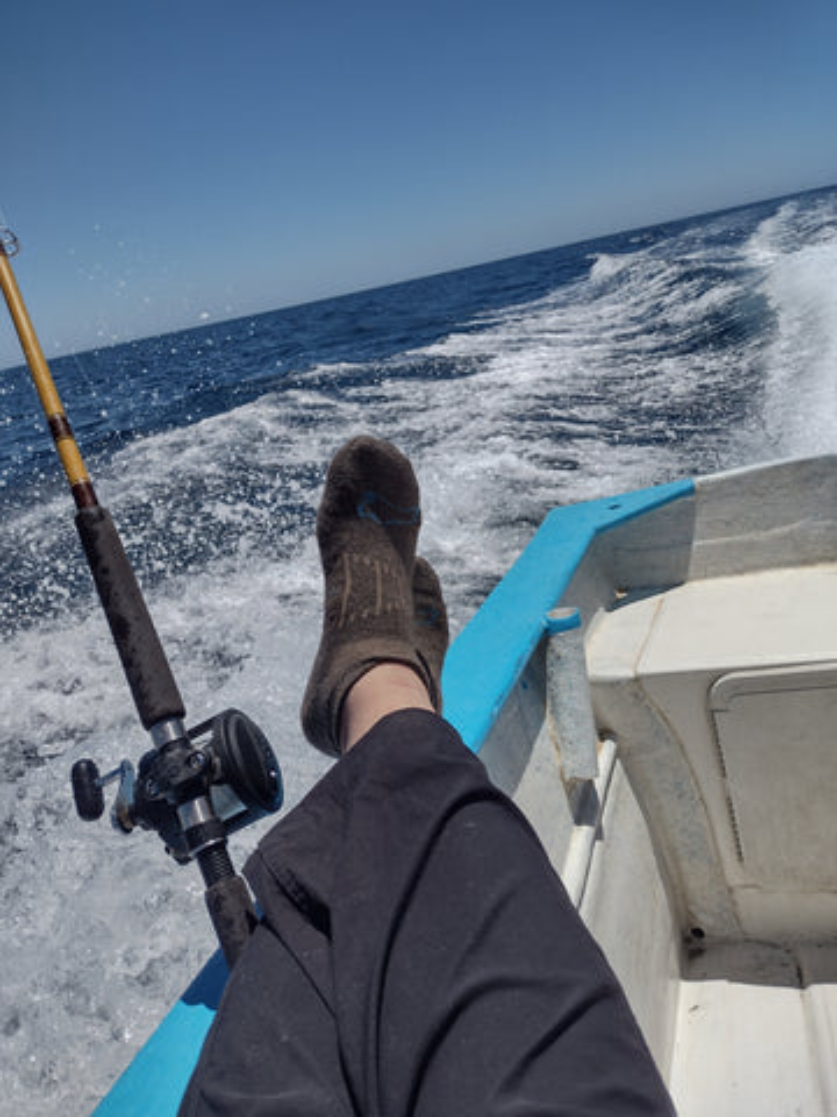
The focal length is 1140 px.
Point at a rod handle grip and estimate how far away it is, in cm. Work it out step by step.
Pixel: (129, 620)
Edges: (89, 508), (166, 720)
Size in the image = √((166 − 89)² + (720 − 508)²) = 226 px
Actual size ≈ 23.5 cm
Distance = focal length × actual size ÷ size in the image = 1140 × 23.5 ÷ 226 = 118.5 cm
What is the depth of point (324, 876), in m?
0.952
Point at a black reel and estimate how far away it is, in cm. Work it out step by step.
Pixel: (189, 785)
Edges: (77, 808), (277, 766)
Size in the image = √((277 − 77)² + (808 − 766)²) = 204 px
Actual size ≈ 19.1 cm
Distance = focal length × actual size ÷ size in the image = 1140 × 19.1 ÷ 204 = 106.7 cm
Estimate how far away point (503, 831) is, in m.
0.941
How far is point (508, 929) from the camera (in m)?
0.885
